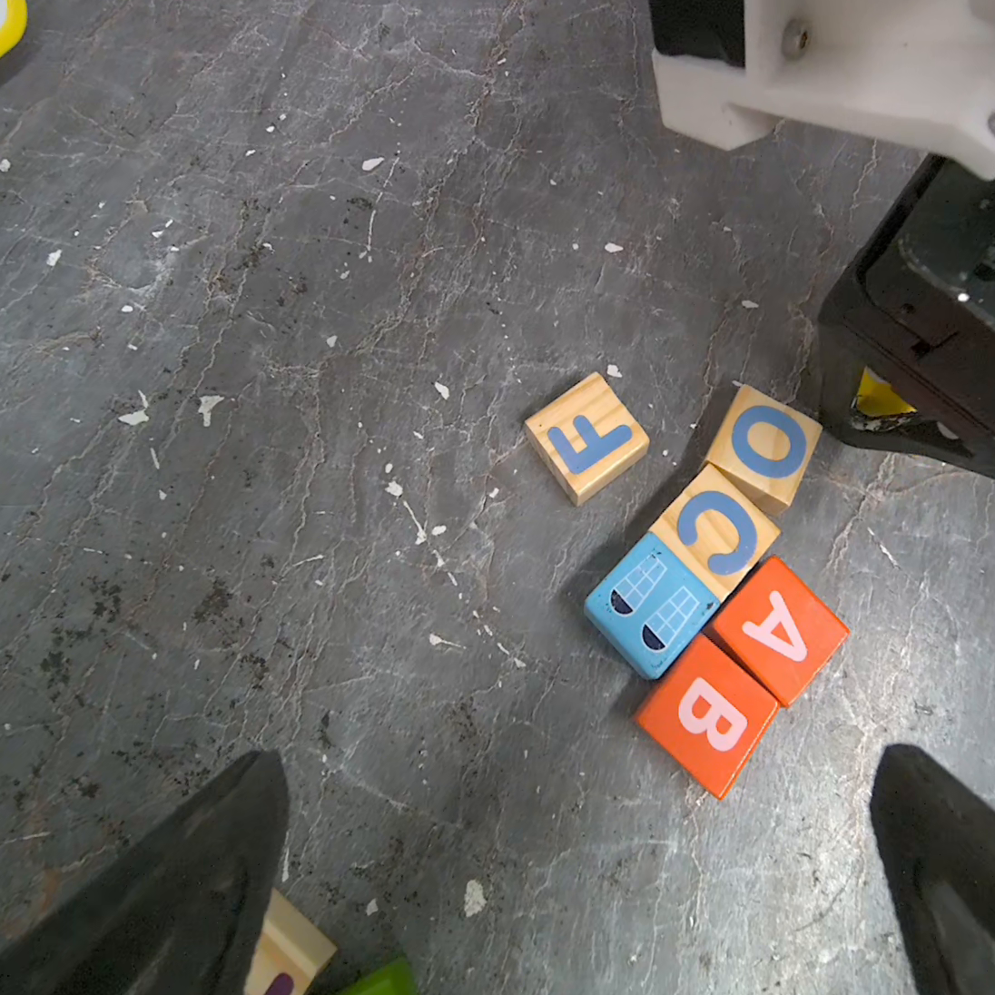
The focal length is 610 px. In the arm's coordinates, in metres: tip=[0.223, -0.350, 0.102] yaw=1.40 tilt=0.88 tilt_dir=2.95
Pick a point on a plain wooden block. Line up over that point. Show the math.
Plain wooden block: pixel (765, 440)
Going straight down, the gripper lands at: (572, 763)
Error right in the picture ≈ 0.063 m
Error up in the picture ≈ 0.089 m
Picture right, in the arm's axes = (cos(yaw), sin(yaw)) = (cos(1.40), sin(1.40)) = (0.170, 0.985)
Picture up, in the arm's axes = (-sin(yaw), cos(yaw)) = (-0.985, 0.170)
Move = error right × picture right + error up × picture up = 0.063 × (0.170, 0.985) + 0.089 × (-0.985, 0.170) = (-0.077, 0.077) m
Target = tip + move = (0.223, -0.350) + (-0.077, 0.077) = (0.146, -0.273) m
Distance to move = √((-0.077)² + 0.077²) = 0.109 m
Lined up to begin with (within 0.02 m)? 0.109 ≥ 0.02, so no
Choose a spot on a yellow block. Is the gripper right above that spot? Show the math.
Yellow block: pixel (293, 951)
Going straight down, the gripper lands at: (572, 763)
Error right in the picture ≈ -0.069 m
Error up in the picture ≈ -0.038 m
Picture right, in the arm's axes = (cos(yaw), sin(yaw)) = (cos(1.40), sin(1.40)) = (0.170, 0.985)
Picture up, in the arm's axes = (-sin(yaw), cos(yaw)) = (-0.985, 0.170)
Move = error right × picture right + error up × picture up = -0.069 × (0.170, 0.985) + (-0.038) × (-0.985, 0.170) = (0.026, -0.074) m
Target = tip + move = (0.223, -0.350) + (0.026, -0.074) = (0.249, -0.424) m
Distance to move = √(0.026² + (-0.074)²) = 0.078 m
Lined up (within 0.02 m)? 0.078 ≥ 0.02, so no
